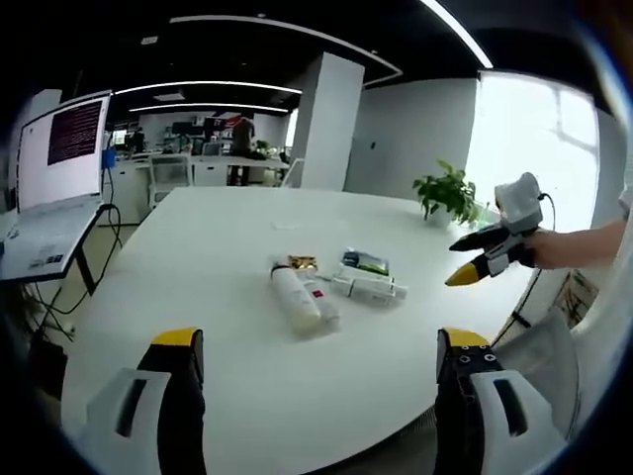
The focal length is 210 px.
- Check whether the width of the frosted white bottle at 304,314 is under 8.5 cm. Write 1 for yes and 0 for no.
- 1
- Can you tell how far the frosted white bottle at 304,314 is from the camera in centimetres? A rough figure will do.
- Depth: 28 cm.
